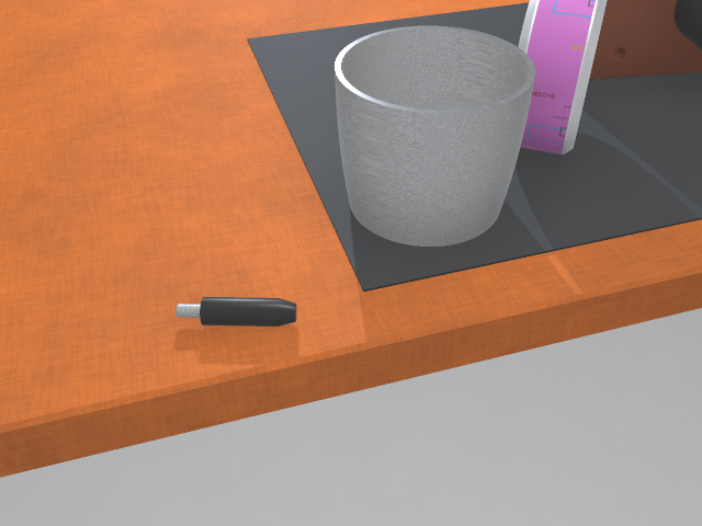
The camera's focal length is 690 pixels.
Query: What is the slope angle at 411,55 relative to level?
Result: roughly 88°
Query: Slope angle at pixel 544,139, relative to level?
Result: roughly 59°
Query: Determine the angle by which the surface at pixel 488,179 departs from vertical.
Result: roughly 4°
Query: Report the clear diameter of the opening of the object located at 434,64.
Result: roughly 8.1cm
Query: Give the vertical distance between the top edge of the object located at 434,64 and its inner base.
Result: roughly 6.8cm
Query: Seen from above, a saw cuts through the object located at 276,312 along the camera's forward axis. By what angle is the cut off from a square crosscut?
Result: roughly 2°
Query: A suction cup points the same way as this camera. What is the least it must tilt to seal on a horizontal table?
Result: roughly 49°
